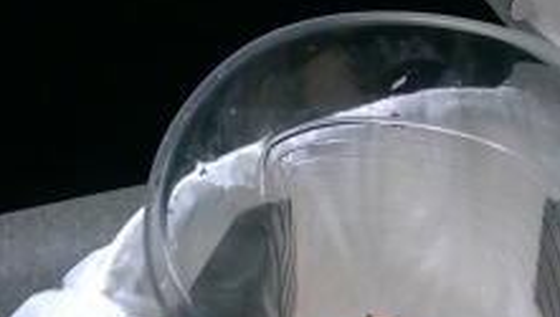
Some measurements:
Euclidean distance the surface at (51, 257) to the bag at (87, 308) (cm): 127.9
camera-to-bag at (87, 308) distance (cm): 16.4
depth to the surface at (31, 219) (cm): 144.1
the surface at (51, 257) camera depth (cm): 134.2
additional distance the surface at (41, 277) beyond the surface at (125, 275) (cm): 112.7
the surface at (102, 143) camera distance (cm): 118.8
